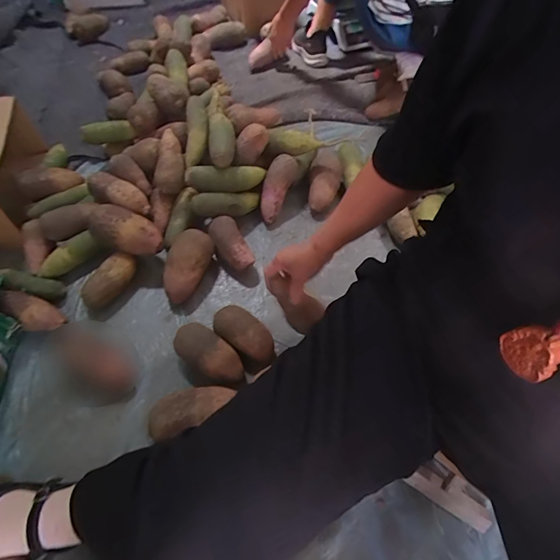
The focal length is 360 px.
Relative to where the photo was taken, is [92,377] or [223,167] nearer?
[92,377]

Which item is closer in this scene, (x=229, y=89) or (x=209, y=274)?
(x=209, y=274)

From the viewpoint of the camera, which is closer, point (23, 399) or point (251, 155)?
point (23, 399)

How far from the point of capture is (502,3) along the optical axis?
185 mm

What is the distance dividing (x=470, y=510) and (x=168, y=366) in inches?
22.17

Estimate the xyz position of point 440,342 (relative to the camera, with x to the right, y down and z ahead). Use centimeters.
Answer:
(14.6, 5.7, 33.2)

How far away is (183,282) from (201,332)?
0.405 feet

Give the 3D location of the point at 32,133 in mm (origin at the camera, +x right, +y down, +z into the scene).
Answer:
(-678, -402, 998)

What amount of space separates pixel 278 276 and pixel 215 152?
37.6 cm

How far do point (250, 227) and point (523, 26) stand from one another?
753 mm

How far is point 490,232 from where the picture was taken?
0.912ft

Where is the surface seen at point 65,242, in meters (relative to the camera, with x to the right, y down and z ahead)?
(-0.475, -0.083, 0.806)

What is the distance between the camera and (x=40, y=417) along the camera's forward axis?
640mm

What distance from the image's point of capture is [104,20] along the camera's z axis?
57.72 inches

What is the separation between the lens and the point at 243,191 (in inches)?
34.93

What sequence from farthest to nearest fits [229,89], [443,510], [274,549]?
1. [229,89]
2. [443,510]
3. [274,549]

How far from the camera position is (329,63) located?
1360 mm

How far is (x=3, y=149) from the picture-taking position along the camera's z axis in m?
0.941

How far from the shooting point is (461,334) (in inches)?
12.85

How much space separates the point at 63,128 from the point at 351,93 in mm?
923

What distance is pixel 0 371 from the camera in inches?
25.34

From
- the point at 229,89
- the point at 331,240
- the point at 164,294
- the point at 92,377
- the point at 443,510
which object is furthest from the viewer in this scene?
the point at 229,89
